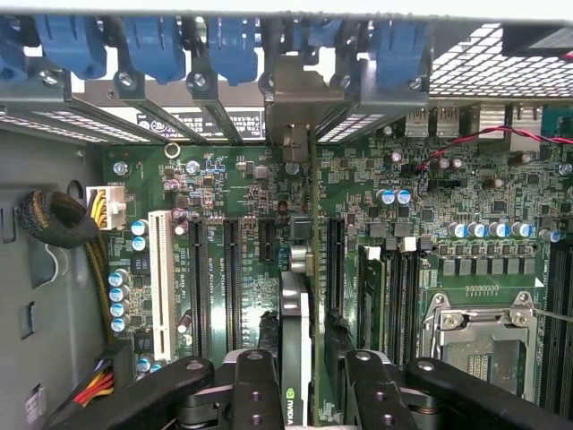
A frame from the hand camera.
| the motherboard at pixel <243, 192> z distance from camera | 0.211m. |
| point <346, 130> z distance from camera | 0.155m. |
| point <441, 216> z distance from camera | 0.218m. |
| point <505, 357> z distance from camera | 0.227m. |
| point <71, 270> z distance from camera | 0.187m. |
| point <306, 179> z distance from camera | 0.212m. |
